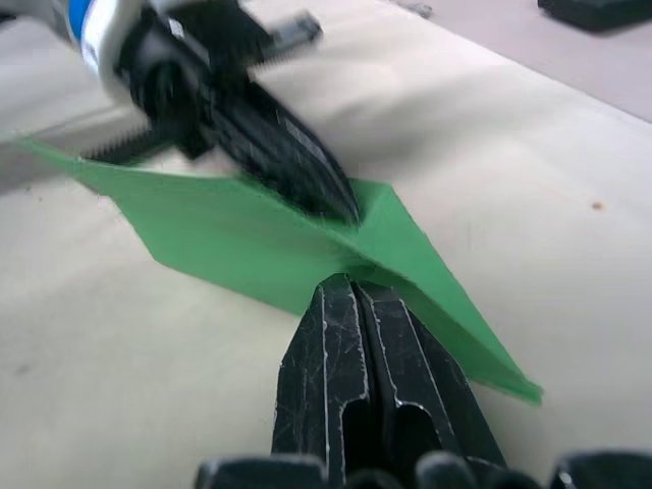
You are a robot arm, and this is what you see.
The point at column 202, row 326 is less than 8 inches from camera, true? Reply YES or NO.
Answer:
YES
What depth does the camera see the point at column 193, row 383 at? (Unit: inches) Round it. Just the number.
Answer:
5
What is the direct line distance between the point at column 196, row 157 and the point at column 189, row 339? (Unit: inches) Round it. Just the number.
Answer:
3
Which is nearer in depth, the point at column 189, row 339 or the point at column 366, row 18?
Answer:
point at column 189, row 339
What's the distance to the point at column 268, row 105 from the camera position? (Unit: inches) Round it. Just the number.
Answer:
6
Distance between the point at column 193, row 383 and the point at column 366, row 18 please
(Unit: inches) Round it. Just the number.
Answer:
12
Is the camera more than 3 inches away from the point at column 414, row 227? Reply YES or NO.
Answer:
YES
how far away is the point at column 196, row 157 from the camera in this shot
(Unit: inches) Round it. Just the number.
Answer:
7
